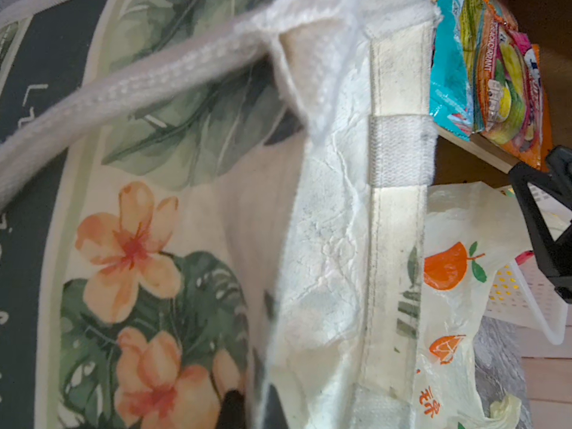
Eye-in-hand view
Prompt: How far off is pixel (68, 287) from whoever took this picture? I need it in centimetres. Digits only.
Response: 11.4

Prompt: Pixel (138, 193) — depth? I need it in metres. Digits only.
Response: 0.110

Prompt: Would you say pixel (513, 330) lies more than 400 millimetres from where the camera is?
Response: Yep.

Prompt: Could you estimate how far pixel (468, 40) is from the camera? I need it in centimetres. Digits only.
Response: 36.0

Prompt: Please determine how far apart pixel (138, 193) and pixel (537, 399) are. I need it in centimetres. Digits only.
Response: 90.5

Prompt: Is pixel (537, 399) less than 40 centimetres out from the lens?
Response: Nope.

